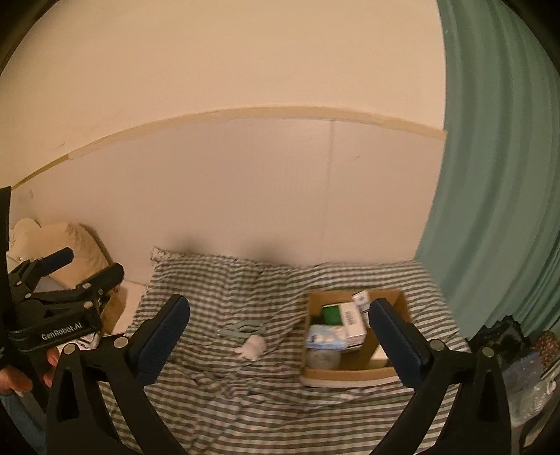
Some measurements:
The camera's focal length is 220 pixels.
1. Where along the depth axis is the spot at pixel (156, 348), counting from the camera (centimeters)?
7.0 centimeters
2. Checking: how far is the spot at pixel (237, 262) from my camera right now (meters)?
0.616 meters
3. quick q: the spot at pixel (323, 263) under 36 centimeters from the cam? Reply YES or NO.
NO
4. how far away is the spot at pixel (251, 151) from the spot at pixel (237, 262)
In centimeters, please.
31.1 centimeters
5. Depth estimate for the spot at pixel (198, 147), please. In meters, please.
0.477 meters
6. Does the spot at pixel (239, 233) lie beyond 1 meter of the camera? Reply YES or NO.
NO
